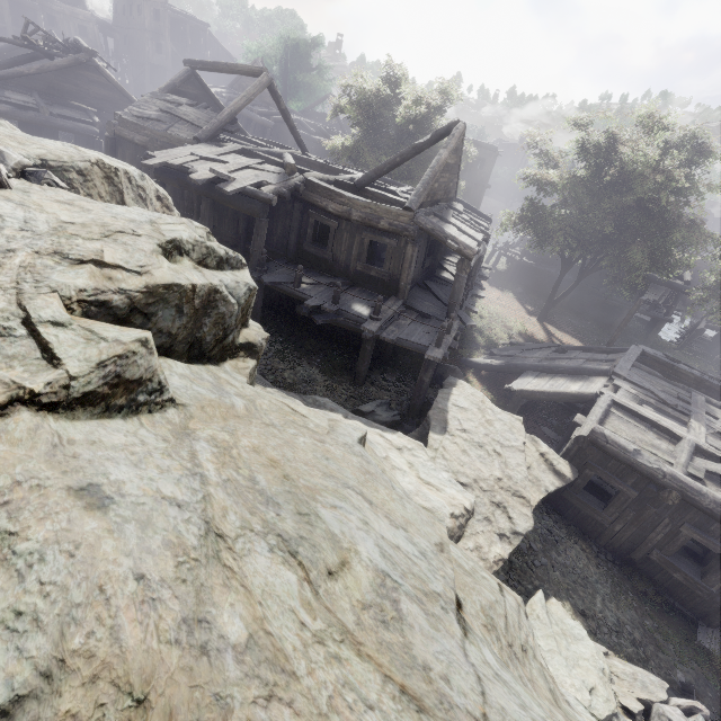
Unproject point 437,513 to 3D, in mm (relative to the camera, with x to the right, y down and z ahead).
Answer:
(706, 1396, 3297)

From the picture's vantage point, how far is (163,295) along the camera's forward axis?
362 centimetres

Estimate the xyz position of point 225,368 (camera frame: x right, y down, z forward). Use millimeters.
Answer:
(-1825, 115, 4887)

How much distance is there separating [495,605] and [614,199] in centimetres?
2224

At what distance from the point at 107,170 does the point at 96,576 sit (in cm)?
791

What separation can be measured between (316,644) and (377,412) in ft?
32.1

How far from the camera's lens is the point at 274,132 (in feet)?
109

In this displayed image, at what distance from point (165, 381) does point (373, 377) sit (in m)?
11.2

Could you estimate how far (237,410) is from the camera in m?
3.37

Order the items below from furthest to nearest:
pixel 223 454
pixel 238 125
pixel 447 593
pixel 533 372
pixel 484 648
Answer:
pixel 238 125
pixel 533 372
pixel 223 454
pixel 447 593
pixel 484 648

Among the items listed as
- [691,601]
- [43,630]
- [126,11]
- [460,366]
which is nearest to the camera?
[43,630]

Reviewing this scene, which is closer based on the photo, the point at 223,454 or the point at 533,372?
the point at 223,454

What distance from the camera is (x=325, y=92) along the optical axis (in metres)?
45.3

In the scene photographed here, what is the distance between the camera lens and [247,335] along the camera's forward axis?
5.93m

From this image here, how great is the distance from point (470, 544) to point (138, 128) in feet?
63.8

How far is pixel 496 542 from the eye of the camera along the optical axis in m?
7.51

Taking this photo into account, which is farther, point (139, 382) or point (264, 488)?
point (139, 382)

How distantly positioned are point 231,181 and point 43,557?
41.2ft

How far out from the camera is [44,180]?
556 centimetres

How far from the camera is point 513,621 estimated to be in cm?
293

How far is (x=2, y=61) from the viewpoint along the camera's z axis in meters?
20.8

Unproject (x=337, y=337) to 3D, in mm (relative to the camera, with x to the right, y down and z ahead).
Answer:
(-984, -984, 15359)

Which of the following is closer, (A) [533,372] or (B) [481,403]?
(B) [481,403]
